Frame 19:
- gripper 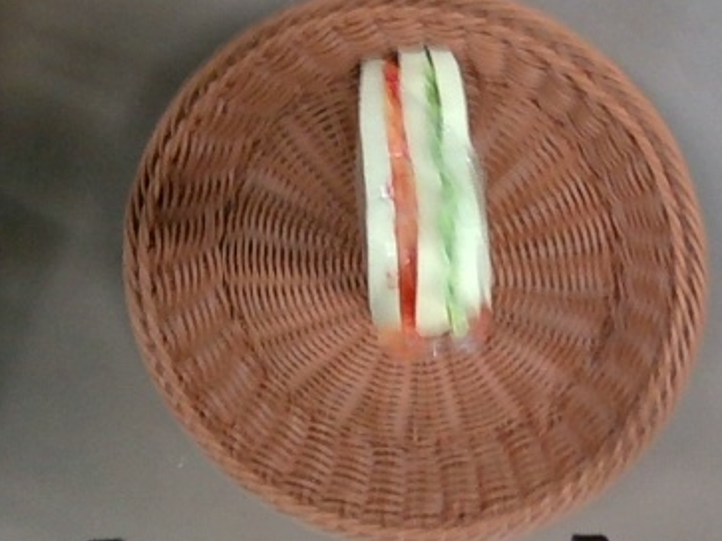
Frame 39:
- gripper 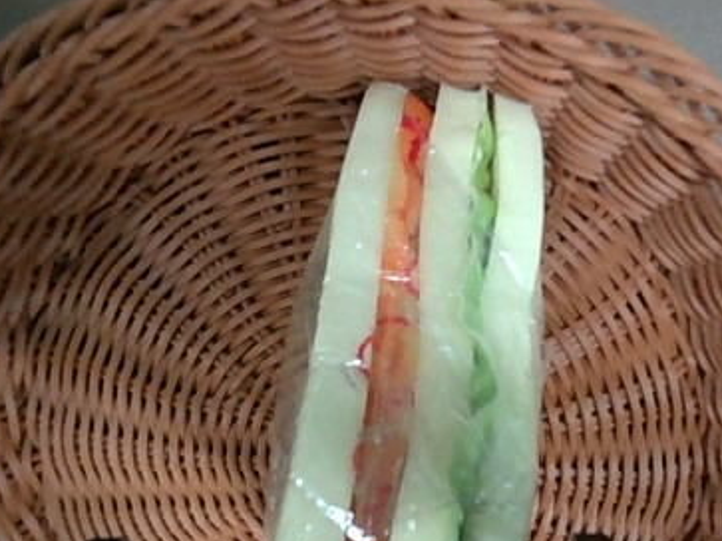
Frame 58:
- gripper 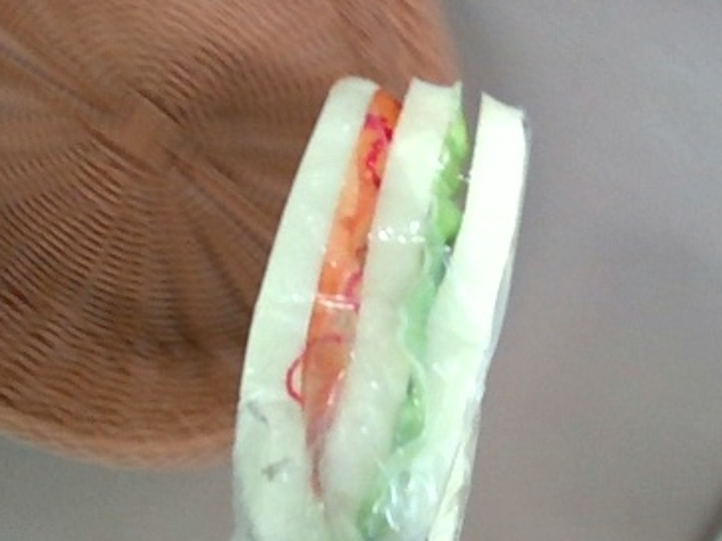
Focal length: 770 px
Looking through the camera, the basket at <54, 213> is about 39.1 cm away.
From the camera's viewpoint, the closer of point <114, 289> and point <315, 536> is point <315, 536>.
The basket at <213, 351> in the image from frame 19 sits 44.6 cm from the camera.
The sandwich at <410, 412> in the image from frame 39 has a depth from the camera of 15.2 cm.
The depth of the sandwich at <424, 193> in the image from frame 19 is 33.2 cm.
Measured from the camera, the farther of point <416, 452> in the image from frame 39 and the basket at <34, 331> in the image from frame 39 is the basket at <34, 331> in the image from frame 39.
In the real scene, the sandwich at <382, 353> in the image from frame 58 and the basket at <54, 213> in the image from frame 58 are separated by 30.1 cm, point to point.
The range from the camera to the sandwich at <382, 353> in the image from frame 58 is 13.4 cm.
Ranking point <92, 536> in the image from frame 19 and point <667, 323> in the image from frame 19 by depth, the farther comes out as point <92, 536> in the image from frame 19.
